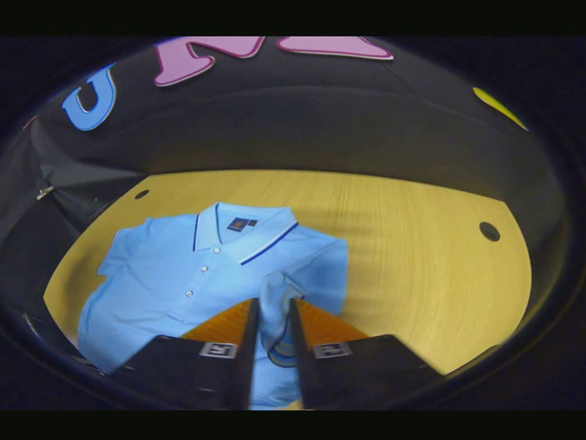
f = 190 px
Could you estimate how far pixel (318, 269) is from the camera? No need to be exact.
0.22 m
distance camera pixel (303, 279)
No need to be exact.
0.20 m
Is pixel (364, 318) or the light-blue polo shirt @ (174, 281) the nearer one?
Pixel (364, 318)
